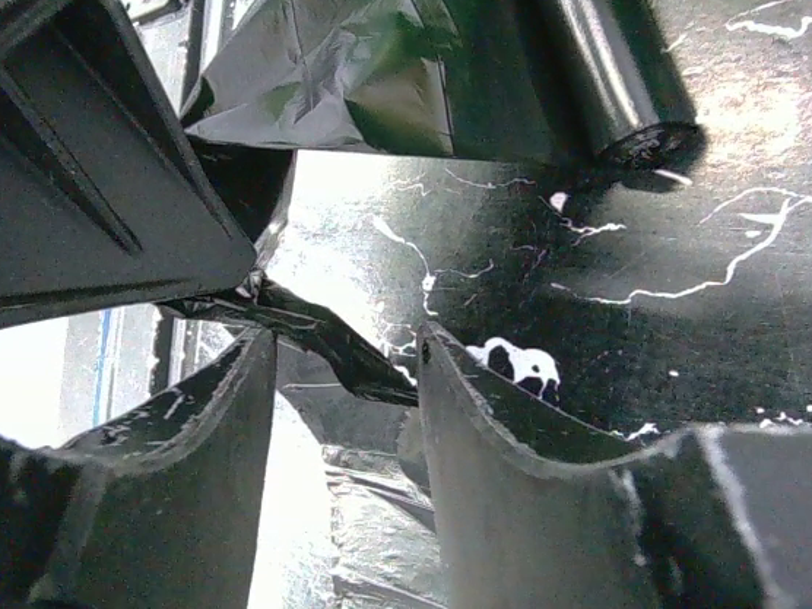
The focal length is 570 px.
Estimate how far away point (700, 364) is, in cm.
16.1
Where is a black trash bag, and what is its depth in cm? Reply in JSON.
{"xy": [412, 32], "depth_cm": 14.6}
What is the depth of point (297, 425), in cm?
26.4
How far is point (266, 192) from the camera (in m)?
0.155
